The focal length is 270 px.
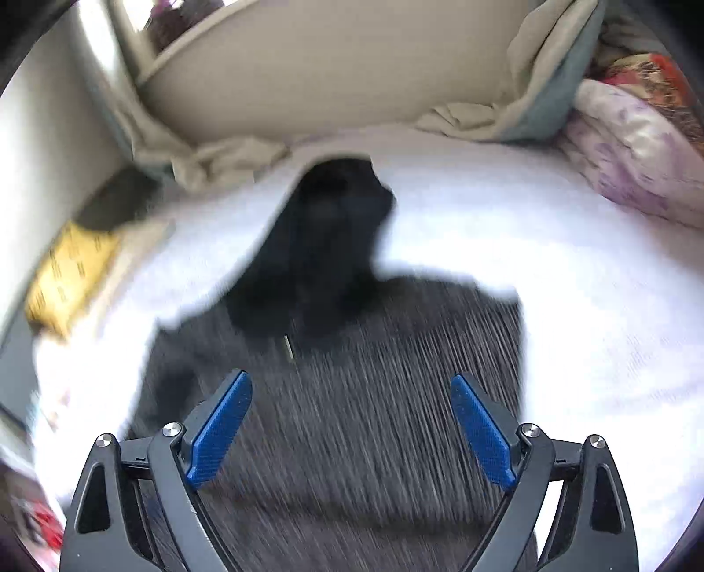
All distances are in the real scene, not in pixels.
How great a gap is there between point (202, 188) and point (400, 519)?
2.817ft

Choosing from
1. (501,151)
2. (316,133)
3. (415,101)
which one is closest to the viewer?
(501,151)

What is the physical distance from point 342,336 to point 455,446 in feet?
0.508

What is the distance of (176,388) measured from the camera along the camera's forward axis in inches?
11.56

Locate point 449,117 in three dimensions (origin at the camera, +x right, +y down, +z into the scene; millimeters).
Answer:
(240, -434, 503)

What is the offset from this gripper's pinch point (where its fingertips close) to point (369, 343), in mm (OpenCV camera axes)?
(19, 5, 133)

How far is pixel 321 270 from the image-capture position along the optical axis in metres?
0.326

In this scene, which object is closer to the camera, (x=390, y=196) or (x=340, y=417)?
(x=340, y=417)

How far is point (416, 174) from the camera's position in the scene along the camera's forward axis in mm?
434

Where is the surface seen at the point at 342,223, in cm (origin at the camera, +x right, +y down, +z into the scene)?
(-0.8, -10.0, 34.3)

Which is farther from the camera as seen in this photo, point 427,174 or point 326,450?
point 427,174

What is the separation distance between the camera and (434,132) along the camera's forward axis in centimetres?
53.4

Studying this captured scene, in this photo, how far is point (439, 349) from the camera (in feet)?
0.756

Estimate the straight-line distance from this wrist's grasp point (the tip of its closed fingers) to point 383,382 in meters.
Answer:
0.114

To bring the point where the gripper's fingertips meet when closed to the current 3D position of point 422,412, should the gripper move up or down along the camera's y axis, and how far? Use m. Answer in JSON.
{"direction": "down", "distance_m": 0.053}

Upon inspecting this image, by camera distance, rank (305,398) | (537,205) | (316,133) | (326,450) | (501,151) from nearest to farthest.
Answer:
(326,450) → (305,398) → (537,205) → (501,151) → (316,133)

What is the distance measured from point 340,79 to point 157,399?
2.591 feet

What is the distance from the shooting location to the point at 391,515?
0.511 feet

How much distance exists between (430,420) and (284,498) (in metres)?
0.145

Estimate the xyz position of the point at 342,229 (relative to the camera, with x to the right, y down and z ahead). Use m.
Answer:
(-0.008, -0.091, 0.339)

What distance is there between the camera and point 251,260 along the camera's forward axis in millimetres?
367

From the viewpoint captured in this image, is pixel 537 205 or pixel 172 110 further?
pixel 172 110

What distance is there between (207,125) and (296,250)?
0.718 meters

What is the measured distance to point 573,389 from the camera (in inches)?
6.60

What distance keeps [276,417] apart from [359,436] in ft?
0.290

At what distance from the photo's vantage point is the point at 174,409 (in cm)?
27.3

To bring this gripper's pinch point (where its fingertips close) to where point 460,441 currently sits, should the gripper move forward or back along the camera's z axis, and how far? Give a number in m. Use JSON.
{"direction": "forward", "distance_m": 0.043}
